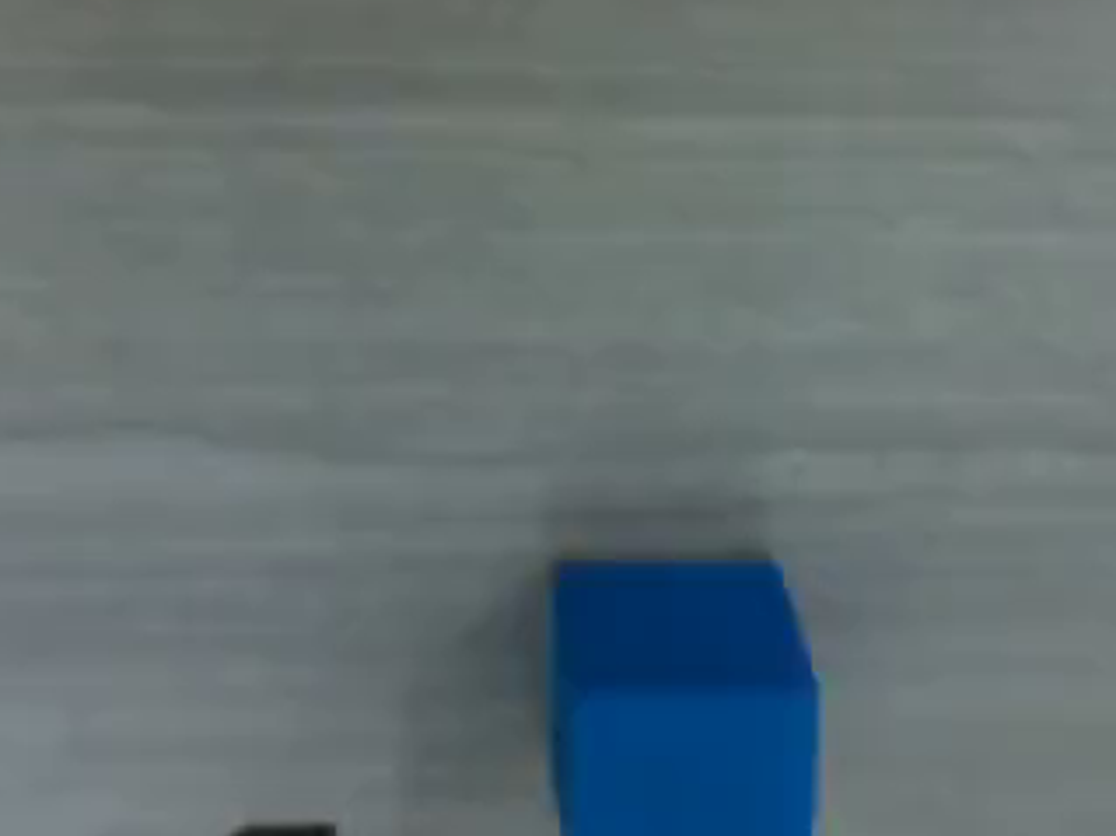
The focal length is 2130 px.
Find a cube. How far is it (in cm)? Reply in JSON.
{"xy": [687, 715], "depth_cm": 21.7}
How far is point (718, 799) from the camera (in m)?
0.220
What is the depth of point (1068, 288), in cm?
23.2
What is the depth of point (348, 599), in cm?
24.1
